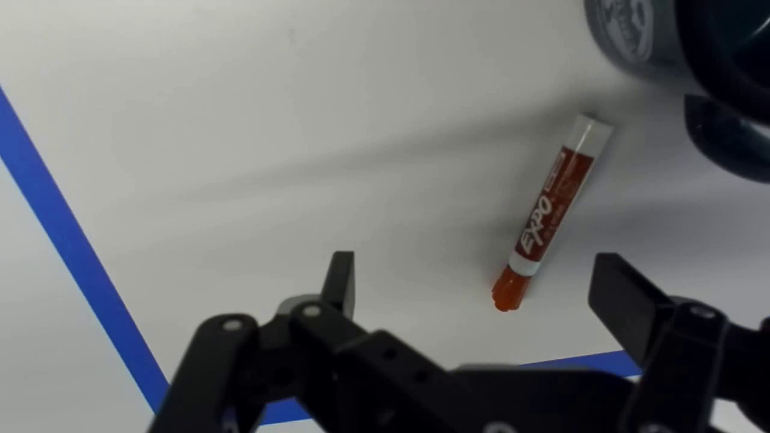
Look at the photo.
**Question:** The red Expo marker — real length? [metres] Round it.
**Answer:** ~0.12 m

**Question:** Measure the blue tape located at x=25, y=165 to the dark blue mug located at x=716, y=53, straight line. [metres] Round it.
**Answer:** ~0.33 m

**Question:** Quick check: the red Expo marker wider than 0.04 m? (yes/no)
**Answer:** no

